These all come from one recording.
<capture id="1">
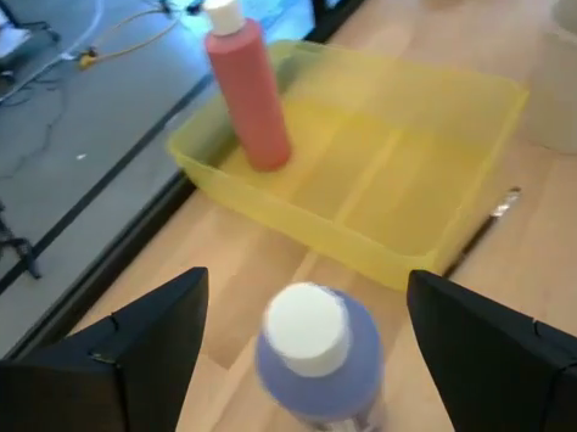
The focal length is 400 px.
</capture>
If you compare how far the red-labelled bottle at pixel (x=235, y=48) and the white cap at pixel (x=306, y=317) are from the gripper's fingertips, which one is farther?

red-labelled bottle

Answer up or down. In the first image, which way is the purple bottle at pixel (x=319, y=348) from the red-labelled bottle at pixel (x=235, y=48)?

down

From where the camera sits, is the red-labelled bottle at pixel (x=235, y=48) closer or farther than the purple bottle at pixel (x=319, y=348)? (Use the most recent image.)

farther

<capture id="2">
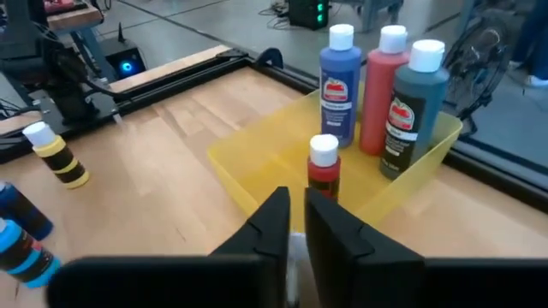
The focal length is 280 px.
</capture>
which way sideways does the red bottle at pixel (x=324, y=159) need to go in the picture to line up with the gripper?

left

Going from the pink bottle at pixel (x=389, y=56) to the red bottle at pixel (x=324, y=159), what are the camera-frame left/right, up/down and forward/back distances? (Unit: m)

left by 0.079, down by 0.112, back by 0.037

